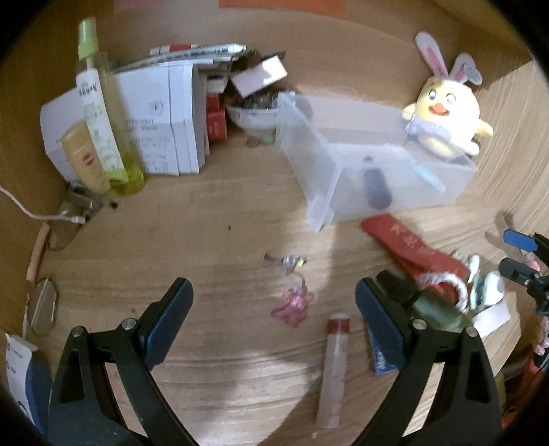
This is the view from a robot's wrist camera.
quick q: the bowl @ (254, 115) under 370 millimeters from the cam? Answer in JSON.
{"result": true}
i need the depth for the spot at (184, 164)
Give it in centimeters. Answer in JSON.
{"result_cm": 22}
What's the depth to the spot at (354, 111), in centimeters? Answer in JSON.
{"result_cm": 26}
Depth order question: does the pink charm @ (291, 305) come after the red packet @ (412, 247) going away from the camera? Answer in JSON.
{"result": false}
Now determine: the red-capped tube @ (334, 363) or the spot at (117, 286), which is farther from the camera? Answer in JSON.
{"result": "spot at (117, 286)"}
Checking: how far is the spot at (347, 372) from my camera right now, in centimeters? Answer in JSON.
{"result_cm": 11}
